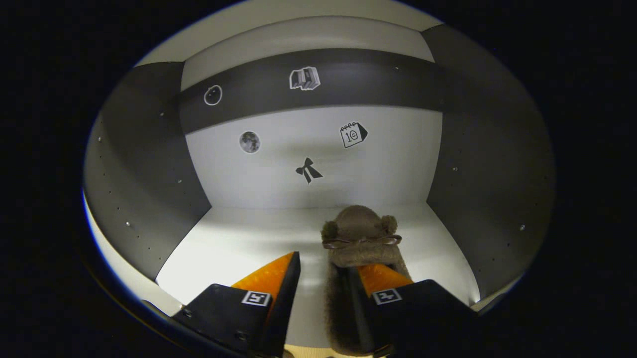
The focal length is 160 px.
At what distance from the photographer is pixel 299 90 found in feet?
0.669

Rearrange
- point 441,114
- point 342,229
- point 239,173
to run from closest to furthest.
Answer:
point 342,229
point 441,114
point 239,173

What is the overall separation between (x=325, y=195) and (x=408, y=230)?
165 mm

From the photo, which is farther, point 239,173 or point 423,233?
point 239,173

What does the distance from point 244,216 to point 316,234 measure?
161 millimetres

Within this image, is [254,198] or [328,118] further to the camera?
[254,198]

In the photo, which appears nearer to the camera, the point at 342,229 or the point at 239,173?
the point at 342,229

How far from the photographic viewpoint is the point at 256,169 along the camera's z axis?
276 millimetres

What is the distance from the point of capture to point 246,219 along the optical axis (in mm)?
293

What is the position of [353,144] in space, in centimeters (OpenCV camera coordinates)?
(5.5, -7.0, 24.4)

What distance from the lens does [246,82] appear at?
0.194m

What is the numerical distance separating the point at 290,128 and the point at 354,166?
127 millimetres

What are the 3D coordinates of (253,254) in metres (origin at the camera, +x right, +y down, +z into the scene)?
(-0.101, 0.124, 0.207)

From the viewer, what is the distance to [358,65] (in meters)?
0.176

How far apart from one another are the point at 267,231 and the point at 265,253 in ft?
0.177

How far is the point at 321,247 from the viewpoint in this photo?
21.8 centimetres

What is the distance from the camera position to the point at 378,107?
0.687 feet

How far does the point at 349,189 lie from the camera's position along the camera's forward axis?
285 millimetres

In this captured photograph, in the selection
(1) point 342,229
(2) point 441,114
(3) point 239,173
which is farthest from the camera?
(3) point 239,173

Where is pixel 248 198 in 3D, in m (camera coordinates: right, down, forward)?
(-0.149, 0.038, 0.312)

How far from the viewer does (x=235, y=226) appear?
270 mm

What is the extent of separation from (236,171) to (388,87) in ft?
1.050

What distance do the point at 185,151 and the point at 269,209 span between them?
242mm
